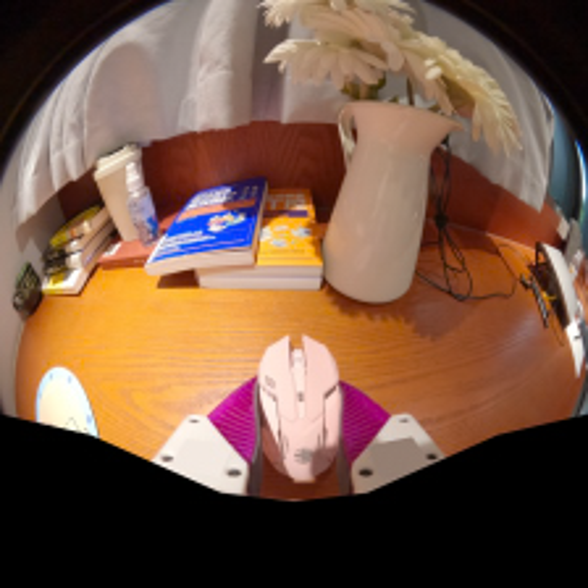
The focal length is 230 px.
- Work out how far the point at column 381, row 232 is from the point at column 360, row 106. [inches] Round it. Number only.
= 5
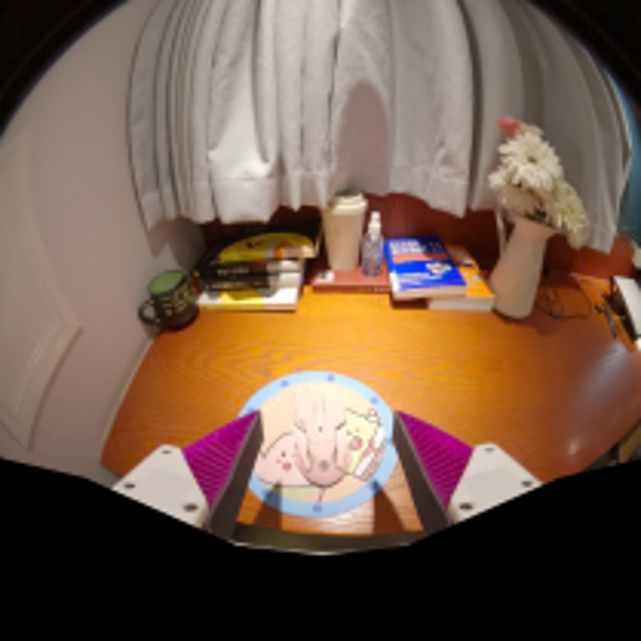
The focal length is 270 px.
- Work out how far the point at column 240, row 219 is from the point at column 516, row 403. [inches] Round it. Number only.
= 21
